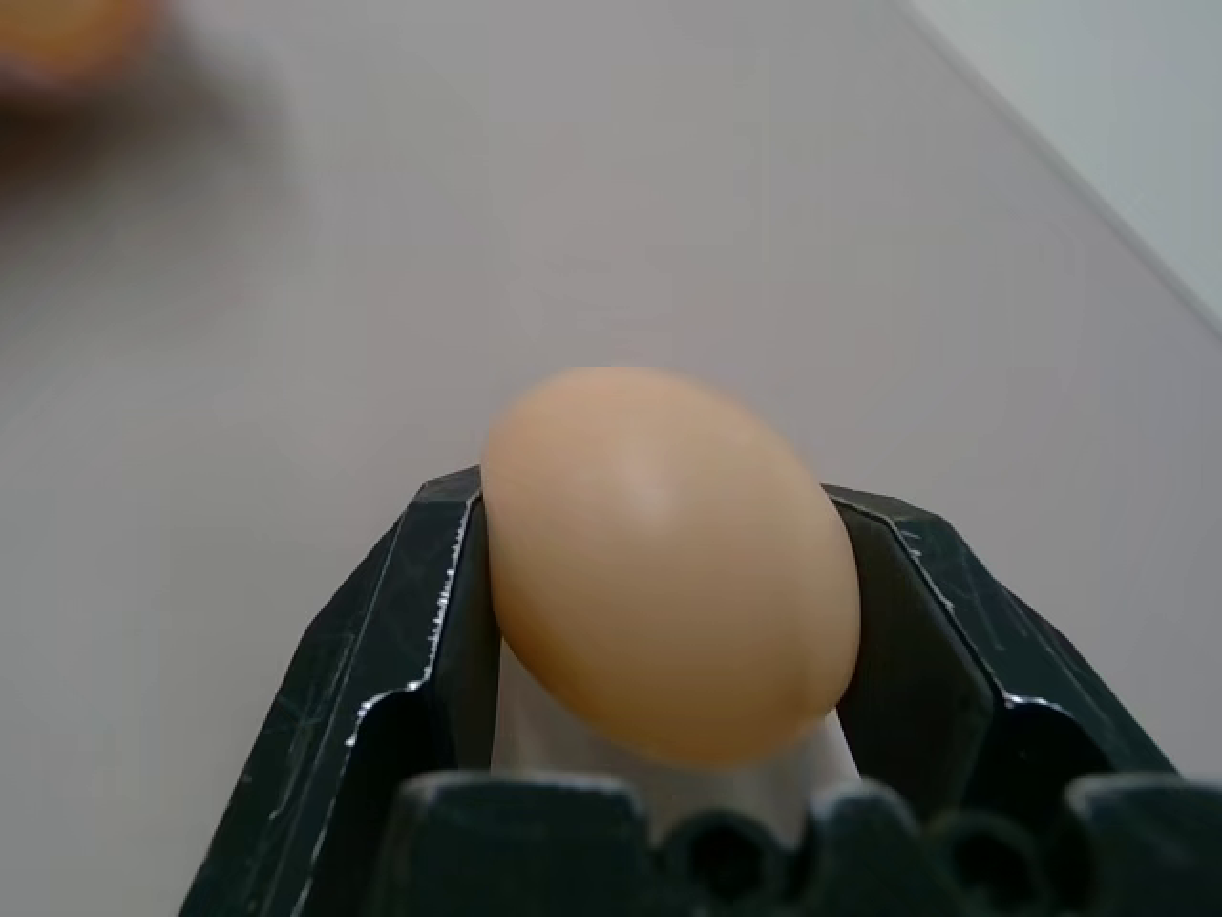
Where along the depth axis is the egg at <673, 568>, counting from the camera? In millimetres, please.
Close to 72 millimeters.
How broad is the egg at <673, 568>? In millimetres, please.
Around 38 millimeters, I'd say.
